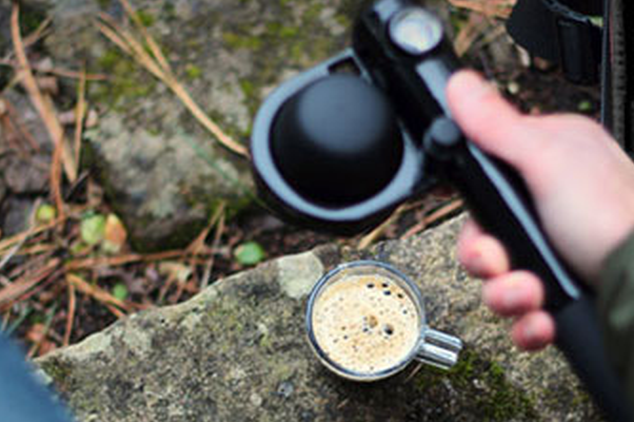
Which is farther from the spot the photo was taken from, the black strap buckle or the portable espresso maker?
The black strap buckle.
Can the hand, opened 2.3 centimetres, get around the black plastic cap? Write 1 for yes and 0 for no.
0
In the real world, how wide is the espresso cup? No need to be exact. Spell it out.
Six centimetres.
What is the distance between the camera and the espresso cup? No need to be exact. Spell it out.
Fifty-six centimetres.
